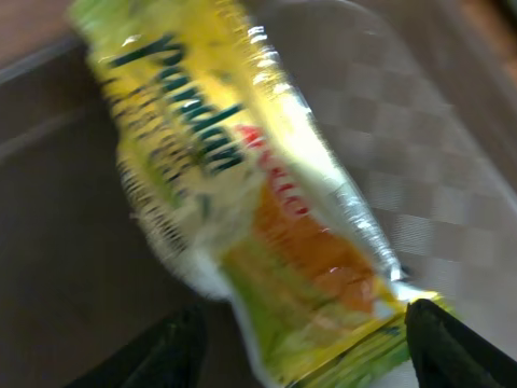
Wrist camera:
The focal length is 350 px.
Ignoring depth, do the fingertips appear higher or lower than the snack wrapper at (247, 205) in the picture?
lower
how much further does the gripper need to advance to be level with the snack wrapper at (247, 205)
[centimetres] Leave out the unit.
0.6
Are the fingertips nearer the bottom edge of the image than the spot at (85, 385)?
no
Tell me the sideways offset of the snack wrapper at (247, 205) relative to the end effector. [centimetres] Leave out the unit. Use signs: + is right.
-1.3
